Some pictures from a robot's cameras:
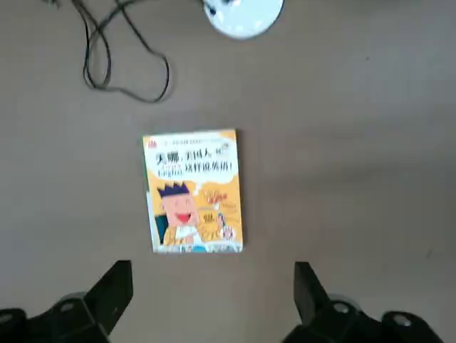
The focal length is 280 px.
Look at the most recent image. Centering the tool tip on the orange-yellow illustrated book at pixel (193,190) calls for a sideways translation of 7 cm left.
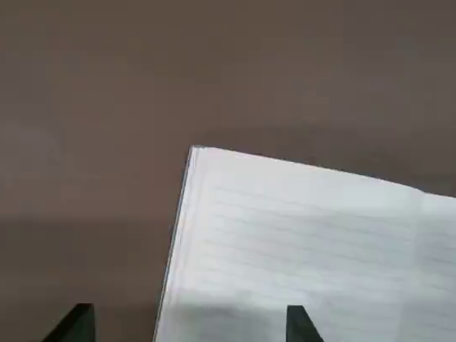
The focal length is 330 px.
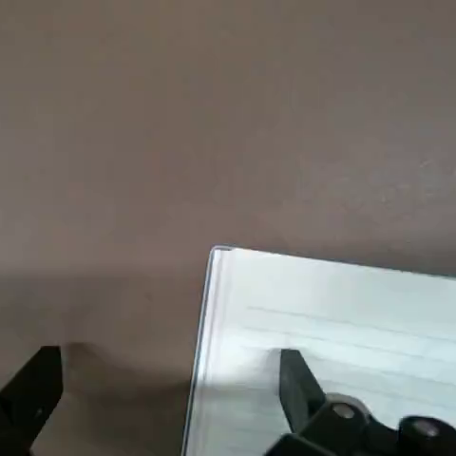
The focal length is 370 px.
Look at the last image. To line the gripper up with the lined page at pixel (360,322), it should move 7 cm right and 2 cm up.
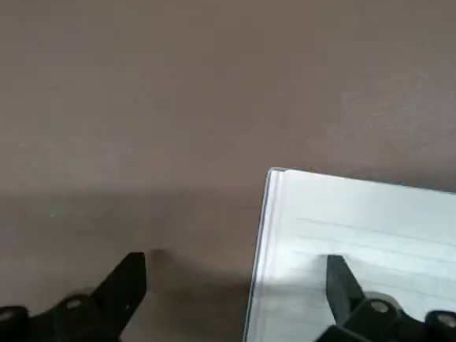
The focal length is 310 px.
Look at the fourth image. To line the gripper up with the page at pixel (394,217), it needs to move 7 cm right.
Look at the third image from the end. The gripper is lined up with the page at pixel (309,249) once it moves 7 cm right and 2 cm up.
